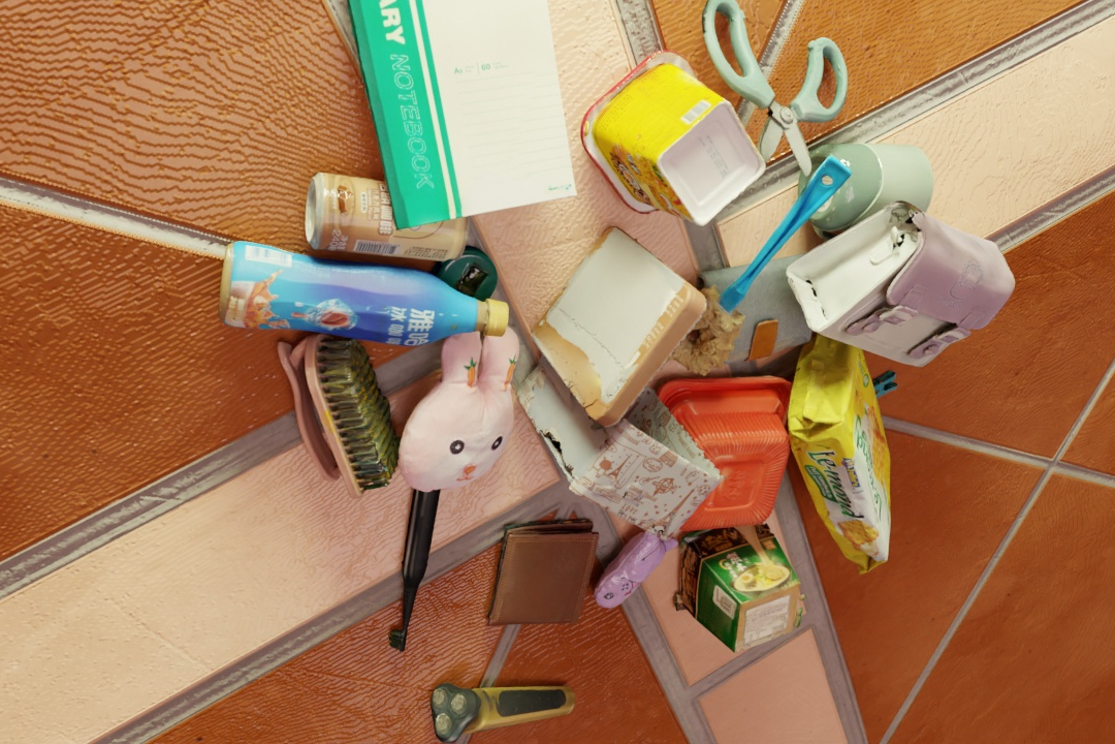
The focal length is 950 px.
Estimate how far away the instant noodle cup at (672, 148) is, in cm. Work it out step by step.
Edge pixels: (617, 83), (727, 205)
True size parallel to the image plane ≈ 13.6 cm
Size in pixels = √((727 - 617)² + (205 - 83)²) = 164 px
Depth = focal length · true size / size in pixels = 950 · 13.6 / 164 = 78.8 cm
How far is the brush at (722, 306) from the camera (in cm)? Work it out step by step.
Edge pixels: (829, 156), (687, 370)
True size parallel to the image plane ≈ 23.6 cm
Size in pixels = √((829 - 687)² + (370 - 156)²) = 257 px
Depth = focal length · true size / size in pixels = 950 · 23.6 / 257 = 87.2 cm
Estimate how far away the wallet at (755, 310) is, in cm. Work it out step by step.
Edge pixels: (700, 275), (799, 257)
True size parallel to the image plane ≈ 10.2 cm
Size in pixels = √((799 - 700)² + (275 - 257)²) = 101 px
Depth = focal length · true size / size in pixels = 950 · 10.2 / 101 = 95.9 cm
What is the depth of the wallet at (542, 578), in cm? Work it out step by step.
Edge pixels: (496, 571), (592, 570)
True size parallel to the image plane ≈ 10.0 cm
Size in pixels = √((592 - 496)² + (571 - 570)²) = 96 px
Depth = focal length · true size / size in pixels = 950 · 10.0 / 96 = 99.0 cm
